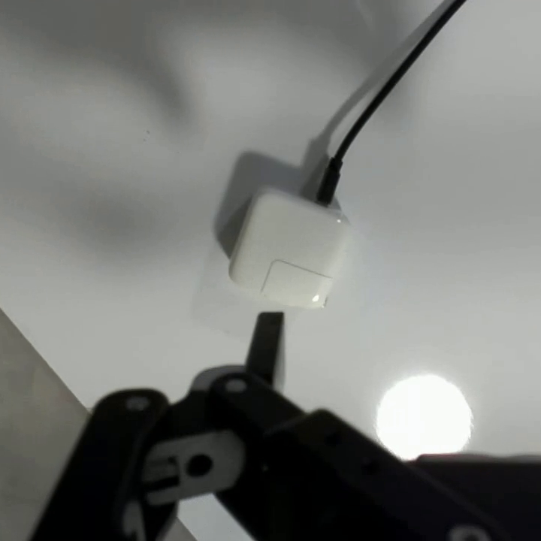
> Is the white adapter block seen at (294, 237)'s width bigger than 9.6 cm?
no
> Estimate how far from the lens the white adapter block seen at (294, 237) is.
about 232 mm
